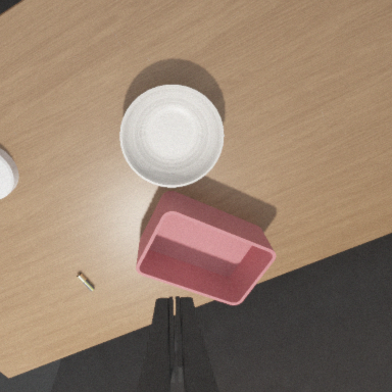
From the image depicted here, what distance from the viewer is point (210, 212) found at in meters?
0.471

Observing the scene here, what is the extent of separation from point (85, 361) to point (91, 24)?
2.801ft

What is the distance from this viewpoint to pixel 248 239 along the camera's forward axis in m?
0.453

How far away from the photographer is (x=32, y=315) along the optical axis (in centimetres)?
56.8

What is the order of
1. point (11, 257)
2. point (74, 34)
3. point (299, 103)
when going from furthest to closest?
point (11, 257) > point (299, 103) > point (74, 34)

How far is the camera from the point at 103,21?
357 mm

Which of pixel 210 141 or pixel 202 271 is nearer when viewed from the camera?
pixel 210 141

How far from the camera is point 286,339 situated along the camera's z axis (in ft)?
2.067

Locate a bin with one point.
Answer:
[203, 249]

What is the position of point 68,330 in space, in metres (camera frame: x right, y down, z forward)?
(-0.279, 0.295, 0.598)

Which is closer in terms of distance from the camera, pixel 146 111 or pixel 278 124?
pixel 146 111

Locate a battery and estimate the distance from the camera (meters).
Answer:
(85, 282), 0.531 meters

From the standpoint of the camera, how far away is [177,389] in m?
0.630

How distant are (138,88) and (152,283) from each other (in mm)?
369

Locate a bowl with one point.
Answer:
[172,136]

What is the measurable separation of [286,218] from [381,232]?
0.631ft

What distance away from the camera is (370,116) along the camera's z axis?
455mm

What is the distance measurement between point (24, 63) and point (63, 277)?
37.9cm

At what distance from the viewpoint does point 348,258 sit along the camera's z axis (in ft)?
2.417

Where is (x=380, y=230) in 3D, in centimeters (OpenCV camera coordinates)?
(34.6, 6.5, 55.7)
